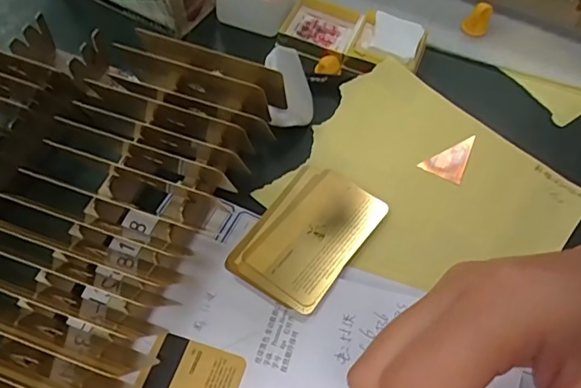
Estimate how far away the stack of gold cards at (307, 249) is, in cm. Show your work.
Endpoints: (348, 181), (263, 293)
True span ≈ 8.5 cm
Span in pixels = √((348 − 263)² + (293 − 181)²) = 141 px
Focal length ≈ 510 px
Distance = focal length × true span / span in pixels = 510 × 8.5 / 141 = 30.7 cm
